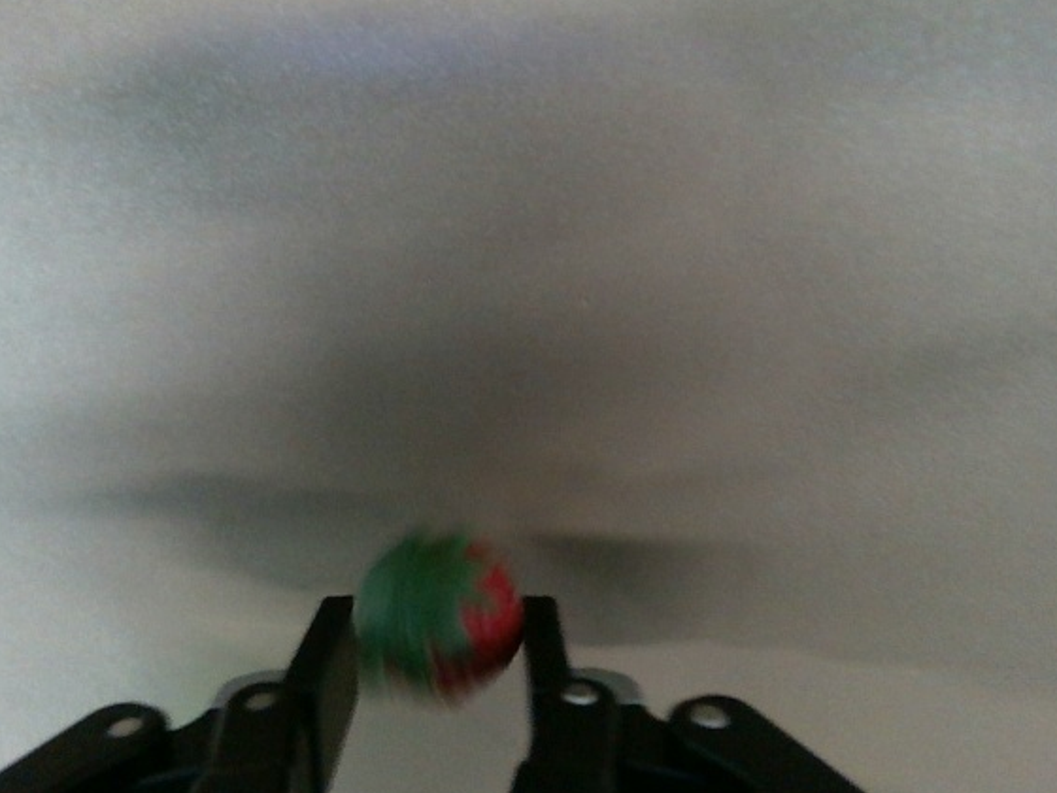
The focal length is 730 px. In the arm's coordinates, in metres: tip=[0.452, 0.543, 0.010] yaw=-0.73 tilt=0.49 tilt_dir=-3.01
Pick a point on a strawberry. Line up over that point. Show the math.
Strawberry: pixel (435, 614)
Going straight down, the gripper lands at: (451, 608)
Error right in the picture: about 0.006 m, ignoring height (the point only appears left of the landing spot because of the viewpoint)
Error up in the picture: about 0.024 m
Picture right, in the arm's axes = (cos(yaw), sin(yaw)) = (cos(-0.73), sin(-0.73)) = (0.745, -0.667)
Picture up, in the arm's axes = (-sin(yaw), cos(yaw)) = (0.667, 0.745)
Move = error right * picture right + error up * picture up = 0.006 * (0.745, -0.667) + 0.024 * (0.667, 0.745) = (0.020, 0.014) m
New position = tip + move = (0.452, 0.543) + (0.020, 0.014) = (0.472, 0.557) m
Distance to move = sqrt(0.020^2 + 0.014^2) = 0.024 m
Lined up to begin with (within 0.02 m)? 0.024 >= 0.02, so no
